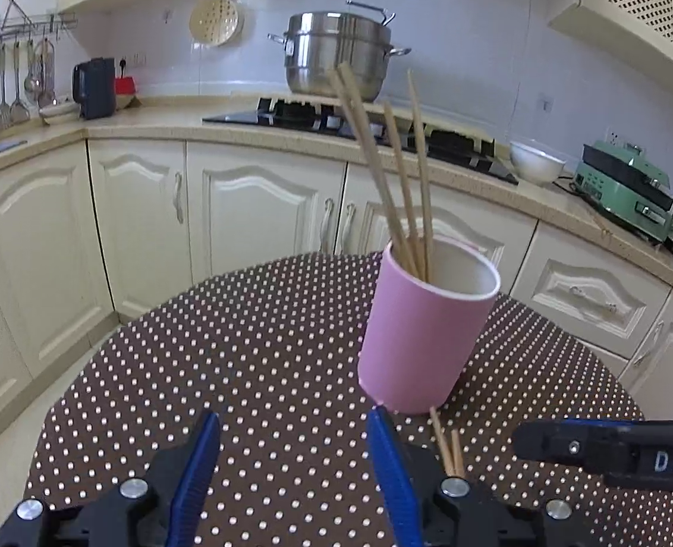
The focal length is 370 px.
Comparing the spot at pixel (67,357) with the spot at pixel (44,440), the nearer to the camera is the spot at pixel (44,440).
Measured in 3D, the distance from the spot at pixel (593,202) to the spot at pixel (44,440) is 45.0 inches.
The distance from the spot at pixel (67,357) to the spot at pixel (298,406) is 47.1 inches.
The spot at pixel (593,202) sits 31.6 inches from the camera.
In the depth comparison of the spot at pixel (298,406) and the spot at pixel (566,234), the closer one is the spot at pixel (298,406).
The spot at pixel (275,23) has a depth from the camera of 44.7 inches.
Seen from the camera, the spot at pixel (193,448) lies at a depth of 3.4 inches.
